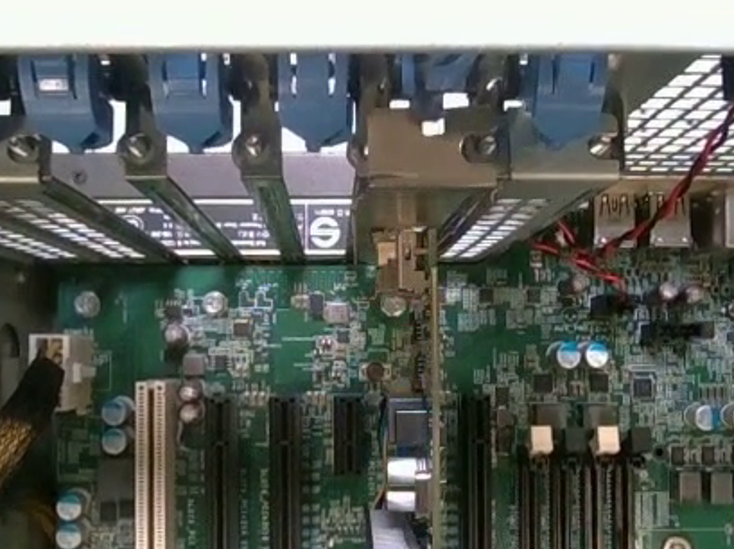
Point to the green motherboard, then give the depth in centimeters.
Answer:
(578,313), 23.8 centimeters

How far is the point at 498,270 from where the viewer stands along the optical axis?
238 mm

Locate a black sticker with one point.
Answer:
(311,226)

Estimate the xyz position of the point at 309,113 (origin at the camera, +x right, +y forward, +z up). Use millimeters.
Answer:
(-9, 115, 25)

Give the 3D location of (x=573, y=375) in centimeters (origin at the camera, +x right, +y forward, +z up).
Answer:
(6.9, 23.5, -3.4)

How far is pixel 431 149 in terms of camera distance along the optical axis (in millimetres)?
127

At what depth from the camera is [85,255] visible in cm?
21.1

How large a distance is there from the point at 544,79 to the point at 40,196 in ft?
0.309

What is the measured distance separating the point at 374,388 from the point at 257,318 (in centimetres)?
4.5

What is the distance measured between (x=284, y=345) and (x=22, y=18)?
159 millimetres

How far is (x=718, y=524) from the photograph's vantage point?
23.0 centimetres

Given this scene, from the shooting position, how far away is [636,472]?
23.1cm

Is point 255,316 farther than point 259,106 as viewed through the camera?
Yes

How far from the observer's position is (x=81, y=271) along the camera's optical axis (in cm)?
23.2

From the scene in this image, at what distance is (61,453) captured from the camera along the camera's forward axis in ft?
0.730

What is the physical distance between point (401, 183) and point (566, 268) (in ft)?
0.420

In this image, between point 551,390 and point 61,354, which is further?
point 551,390

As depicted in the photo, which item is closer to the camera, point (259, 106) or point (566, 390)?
point (259, 106)

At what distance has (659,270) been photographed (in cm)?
23.9
